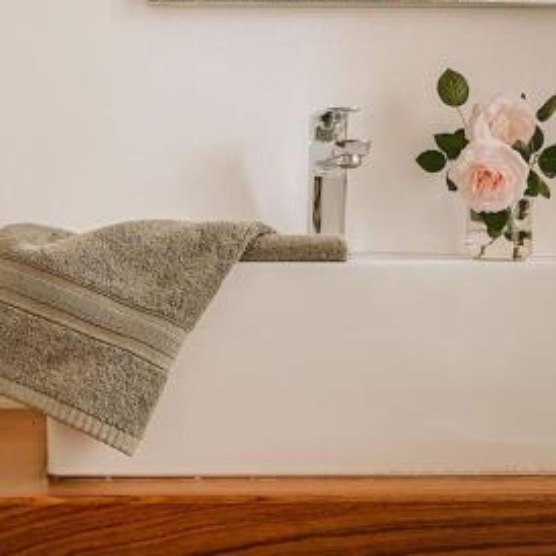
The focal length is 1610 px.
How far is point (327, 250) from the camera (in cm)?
143.4
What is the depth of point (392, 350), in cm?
142.0
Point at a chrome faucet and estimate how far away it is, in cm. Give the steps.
Position in the image: (331, 169)
Endpoints: (325, 232), (337, 108)
Size in pixels = √((337 - 325)² + (232 - 108)²) = 125 px
Actual size ≈ 12.9 cm
Distance = focal length · actual size / size in pixels = 1610 · 12.9 / 125 = 166.2 cm
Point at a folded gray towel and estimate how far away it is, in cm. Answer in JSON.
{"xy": [94, 315], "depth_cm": 139.6}
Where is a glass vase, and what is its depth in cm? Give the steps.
Position in the image: (506, 236)
Endpoints: (465, 246), (532, 226)
Size in pixels = √((532 - 465)² + (246 - 226)²) = 70 px
Actual size ≈ 7.3 cm
Distance = focal length · actual size / size in pixels = 1610 · 7.3 / 70 = 167.9 cm
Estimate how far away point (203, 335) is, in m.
1.417
